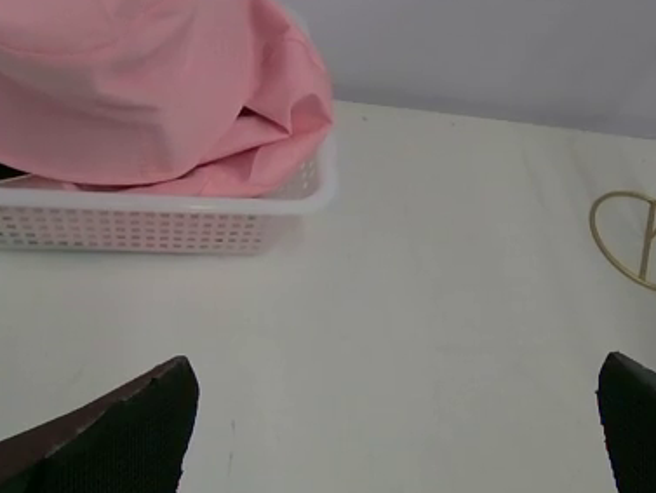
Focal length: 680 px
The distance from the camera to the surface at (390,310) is 59.0 centimeters.
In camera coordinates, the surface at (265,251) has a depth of 59.3 centimeters.
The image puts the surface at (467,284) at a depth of 62.7 centimeters.
